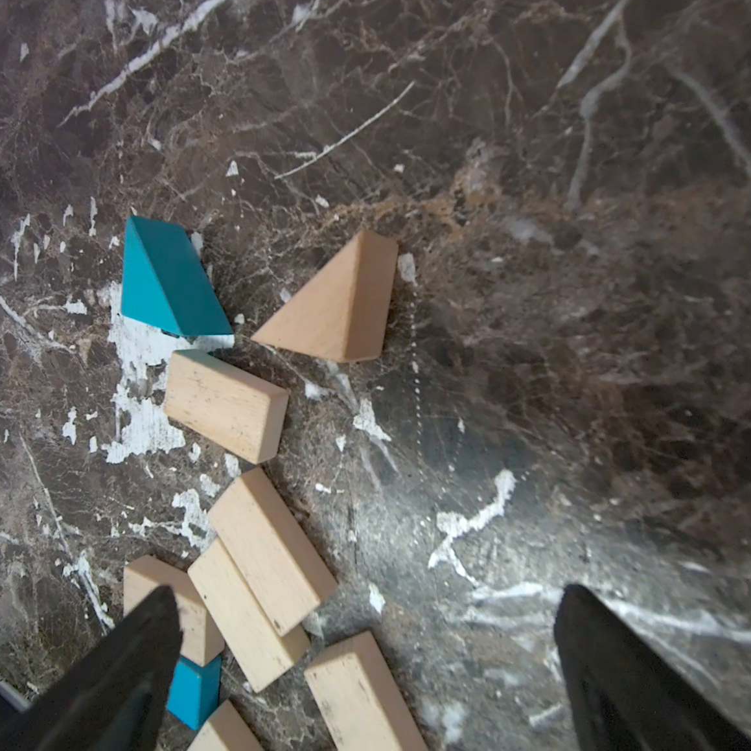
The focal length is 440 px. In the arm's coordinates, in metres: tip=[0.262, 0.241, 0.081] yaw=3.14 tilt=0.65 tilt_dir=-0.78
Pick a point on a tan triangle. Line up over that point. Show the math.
Tan triangle: at (334, 320)
Going straight down, the gripper lands at: (462, 510)
Offset right in the picture ~ -0.033 m
Offset up in the picture ~ 0.062 m
Picture right, in the arm's axes = (cos(yaw), sin(yaw)) = (cos(3.14), sin(3.14)) = (-1.000, 0.002)
Picture up, in the arm's axes = (-sin(yaw), cos(yaw)) = (-0.002, -1.000)
Move = offset right * picture right + offset up * picture up = -0.033 * (-1.000, 0.002) + 0.062 * (-0.002, -1.000) = (0.033, -0.062) m
Goal = tip + move = (0.262, 0.241) + (0.033, -0.062) = (0.295, 0.179) m
Length of the move = sqrt(0.033**2 + (-0.062)**2) = 0.070 m
Already lined up (within 0.02 m)? 0.070 >= 0.02, so no
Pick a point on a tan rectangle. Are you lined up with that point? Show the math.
Tan rectangle: at (221, 401)
Going straight down, the gripper lands at: (462, 510)
Offset right in the picture ~ -0.100 m
Offset up in the picture ~ 0.033 m
Picture right, in the arm's axes = (cos(yaw), sin(yaw)) = (cos(3.14), sin(3.14)) = (-1.000, 0.002)
Picture up, in the arm's axes = (-sin(yaw), cos(yaw)) = (-0.002, -1.000)
Move = offset right * picture right + offset up * picture up = -0.100 * (-1.000, 0.002) + 0.033 * (-0.002, -1.000) = (0.100, -0.033) m
Goal = tip + move = (0.262, 0.241) + (0.100, -0.033) = (0.362, 0.208) m
Length of the move = sqrt(0.100**2 + (-0.033)**2) = 0.105 m
Lined up (within 0.02 m)? 0.105 >= 0.02, so no
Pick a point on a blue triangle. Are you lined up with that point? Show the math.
Blue triangle: at (170, 299)
Going straight down, the gripper lands at: (462, 510)
Offset right in the picture ~ -0.113 m
Offset up in the picture ~ 0.073 m
Picture right, in the arm's axes = (cos(yaw), sin(yaw)) = (cos(3.14), sin(3.14)) = (-1.000, 0.002)
Picture up, in the arm's axes = (-sin(yaw), cos(yaw)) = (-0.002, -1.000)
Move = offset right * picture right + offset up * picture up = -0.113 * (-1.000, 0.002) + 0.073 * (-0.002, -1.000) = (0.113, -0.073) m
Goal = tip + move = (0.262, 0.241) + (0.113, -0.073) = (0.375, 0.168) m
Length of the move = sqrt(0.113**2 + (-0.073)**2) = 0.135 m
Lined up (within 0.02 m)? 0.135 >= 0.02, so no
